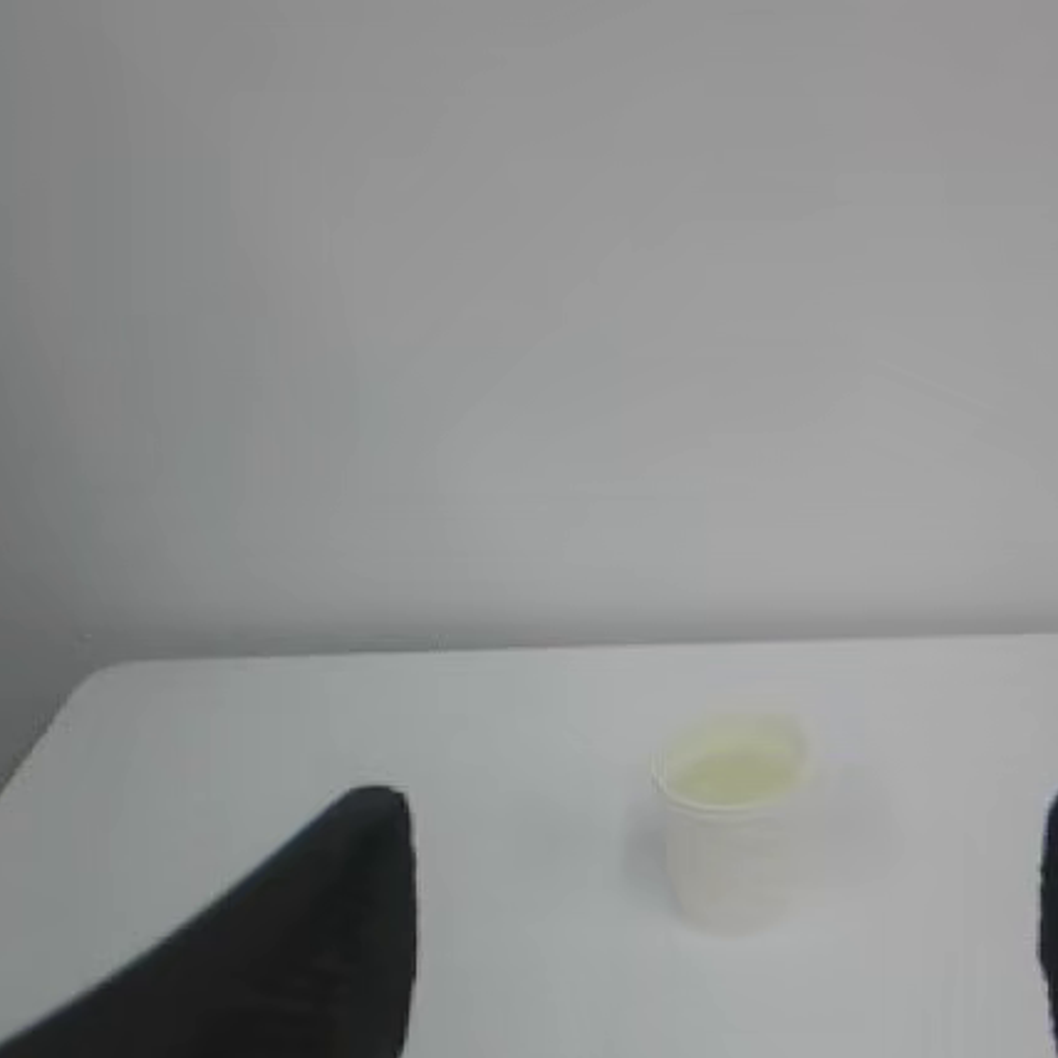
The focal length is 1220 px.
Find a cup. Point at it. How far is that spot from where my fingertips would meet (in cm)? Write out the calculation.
Where the fingertips would meet: at (729, 875), depth ≈ 12.0 cm
Cup: at (732, 774), depth ≈ 56.2 cm
Ahead = object depth − fingertip depth = 56.2 − 12.0 = 44.2 cm
Right of the fingertips ≈ 1.0 cm
Down from the fingertips ≈ 7.0 cm
Straight-line distance = √(ahead² + right² + down²) = √(44.2² + 1.0² + 7.0²) = 44.8 cm
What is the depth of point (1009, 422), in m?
0.718
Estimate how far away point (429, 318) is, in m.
0.673
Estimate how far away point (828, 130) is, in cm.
61.7
